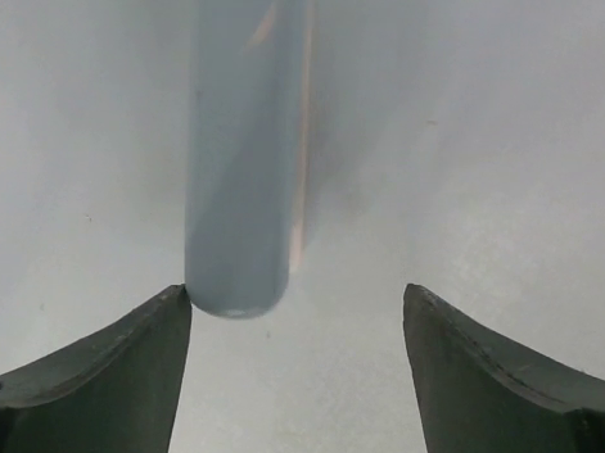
<question>Based on this photo, what's the distance between the point at (290, 5) and the point at (595, 202)?
A) 7 centimeters
B) 12 centimeters</question>
<answer>B) 12 centimeters</answer>
<question>Of the point at (290, 5) and the point at (46, 130), is the latter farther from the camera?
A) No
B) Yes</question>
<answer>B) Yes</answer>
<question>Less than 10 centimeters between the lens and the point at (319, 128)?
A) Yes
B) No</question>
<answer>B) No</answer>
